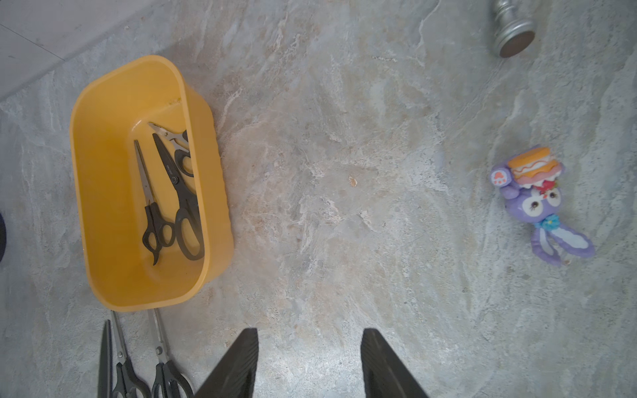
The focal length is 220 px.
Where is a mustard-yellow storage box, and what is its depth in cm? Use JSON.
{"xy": [103, 173], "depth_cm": 29.0}
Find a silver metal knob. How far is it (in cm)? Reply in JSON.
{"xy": [513, 33], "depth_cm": 19.1}
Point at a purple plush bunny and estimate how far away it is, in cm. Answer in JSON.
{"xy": [538, 203], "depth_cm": 18.3}
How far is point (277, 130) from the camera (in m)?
0.272
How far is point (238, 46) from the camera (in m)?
0.287
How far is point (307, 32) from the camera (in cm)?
26.4
